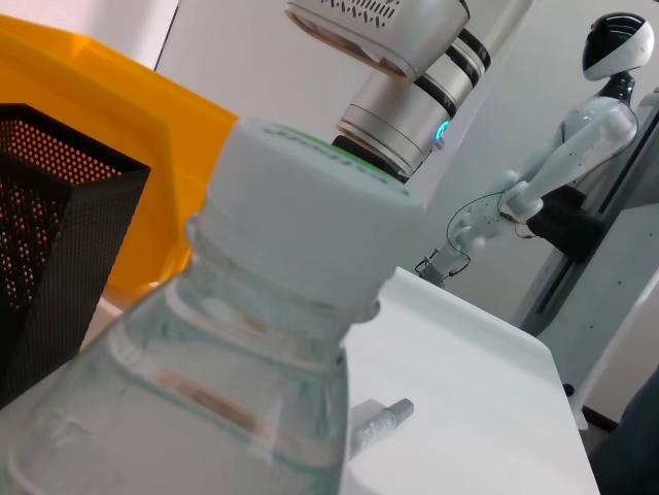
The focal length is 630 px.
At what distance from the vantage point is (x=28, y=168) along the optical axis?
23.6cm

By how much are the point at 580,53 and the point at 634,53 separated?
453 millimetres

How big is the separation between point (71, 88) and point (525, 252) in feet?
7.182

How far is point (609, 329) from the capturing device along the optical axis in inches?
74.27

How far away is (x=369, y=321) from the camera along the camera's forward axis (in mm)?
546

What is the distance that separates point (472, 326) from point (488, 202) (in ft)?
4.199

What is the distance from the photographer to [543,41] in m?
2.270

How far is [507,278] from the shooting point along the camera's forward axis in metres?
2.400

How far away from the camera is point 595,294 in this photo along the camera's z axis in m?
1.893

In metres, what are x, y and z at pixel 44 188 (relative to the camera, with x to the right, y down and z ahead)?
(-0.104, -0.023, 0.237)

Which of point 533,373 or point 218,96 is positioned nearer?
point 533,373

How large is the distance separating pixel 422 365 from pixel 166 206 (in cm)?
26.5

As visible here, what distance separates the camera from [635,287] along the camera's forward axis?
1854mm

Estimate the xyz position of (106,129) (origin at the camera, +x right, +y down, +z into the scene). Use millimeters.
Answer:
(-129, -72, 377)

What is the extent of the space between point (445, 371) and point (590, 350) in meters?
1.559

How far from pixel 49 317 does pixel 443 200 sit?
7.461 feet

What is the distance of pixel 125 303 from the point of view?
0.402 m

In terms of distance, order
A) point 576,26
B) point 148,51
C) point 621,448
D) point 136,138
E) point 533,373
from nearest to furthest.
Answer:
point 136,138, point 533,373, point 148,51, point 621,448, point 576,26

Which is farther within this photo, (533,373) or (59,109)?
(533,373)

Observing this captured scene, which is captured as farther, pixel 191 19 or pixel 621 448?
pixel 621 448

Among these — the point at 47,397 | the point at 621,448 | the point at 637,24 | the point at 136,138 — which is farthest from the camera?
the point at 637,24

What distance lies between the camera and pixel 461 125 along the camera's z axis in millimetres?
785

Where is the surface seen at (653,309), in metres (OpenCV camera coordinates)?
(1.338, 0.242, 2.564)
